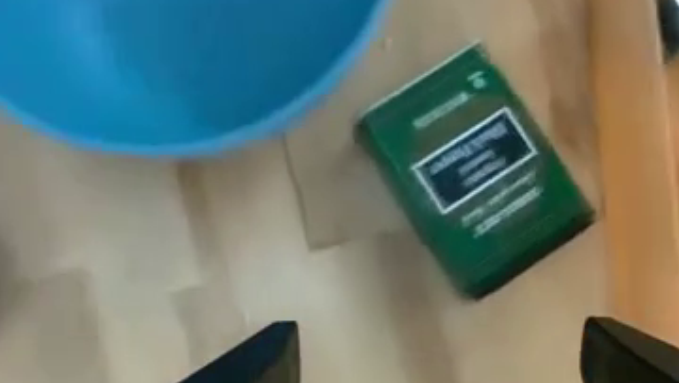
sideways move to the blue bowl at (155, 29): Left by 10.9 cm.
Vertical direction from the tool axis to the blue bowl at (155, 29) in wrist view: Up.
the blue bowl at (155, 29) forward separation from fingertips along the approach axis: 16.7 cm.
